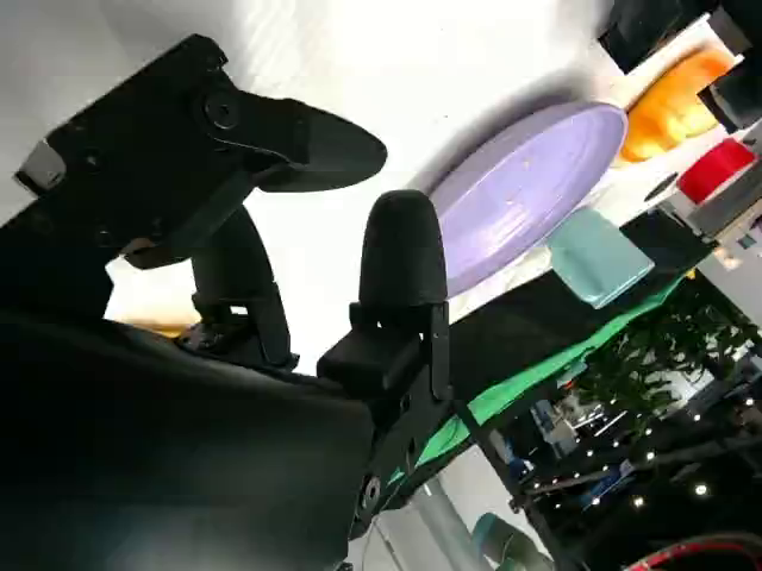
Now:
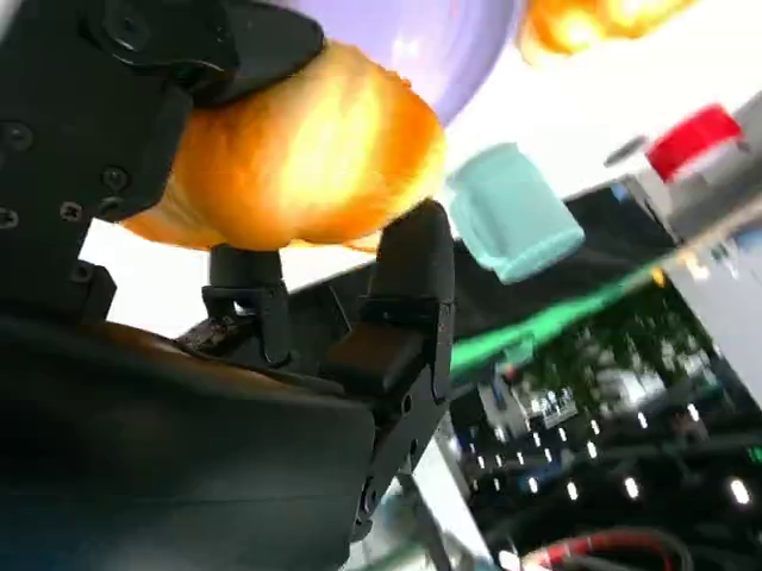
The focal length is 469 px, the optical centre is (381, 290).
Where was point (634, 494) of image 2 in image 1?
[704, 499]
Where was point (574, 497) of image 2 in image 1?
[641, 512]
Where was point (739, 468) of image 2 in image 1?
out of view
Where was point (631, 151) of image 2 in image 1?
[666, 186]
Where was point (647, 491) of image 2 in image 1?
[718, 495]
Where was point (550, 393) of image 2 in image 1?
[599, 403]
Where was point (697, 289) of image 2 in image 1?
[729, 277]
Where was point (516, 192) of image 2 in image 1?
[599, 243]
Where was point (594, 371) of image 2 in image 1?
[642, 376]
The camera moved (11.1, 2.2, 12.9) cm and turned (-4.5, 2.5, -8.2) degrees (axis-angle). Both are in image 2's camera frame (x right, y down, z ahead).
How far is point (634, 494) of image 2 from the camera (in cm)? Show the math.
Same point in image 1: (704, 499)
Lens distortion: small
Corrected for the turn = (704, 499) rotated by (4.5, -2.5, 8.2) degrees = (636, 491)
Disparity in y = 491 - 494 = -3 px, too small to triangulate
Depth ≈ 399.7 cm
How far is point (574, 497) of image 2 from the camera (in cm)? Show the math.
Same point in image 1: (641, 512)
Lens distortion: small
Corrected for the turn = (641, 512) rotated by (4.5, -2.5, 8.2) degrees = (577, 495)
Disparity in x = 577 - 574 = 3 px, too small to triangulate
Depth ≈ 429.6 cm
